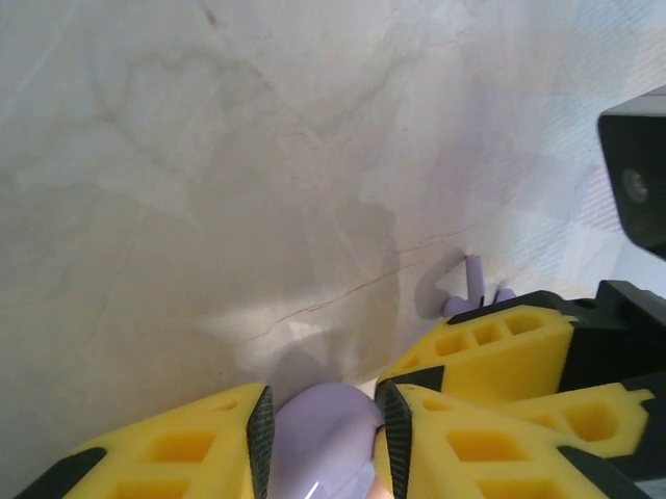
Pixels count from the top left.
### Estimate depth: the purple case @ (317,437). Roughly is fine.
About 10 cm

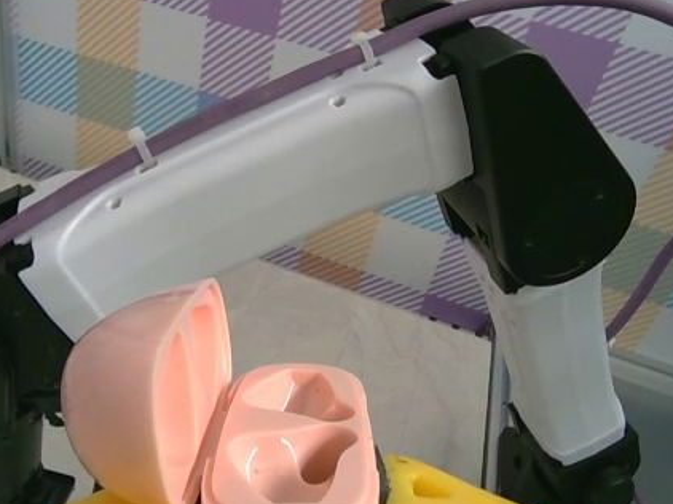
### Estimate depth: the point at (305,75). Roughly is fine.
About 25 cm

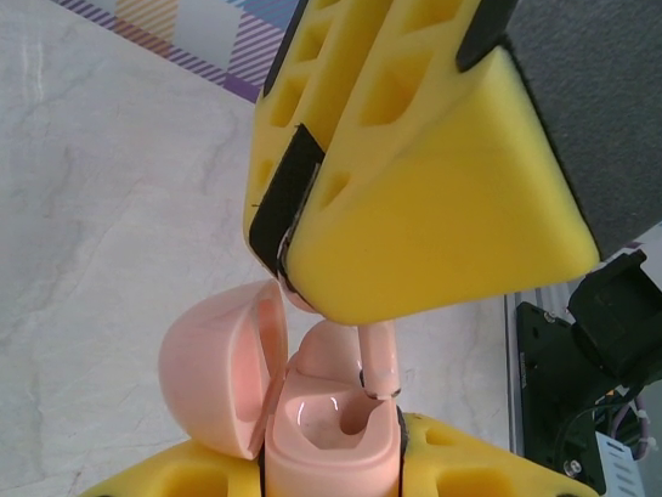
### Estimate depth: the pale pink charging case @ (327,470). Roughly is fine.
About 6 cm

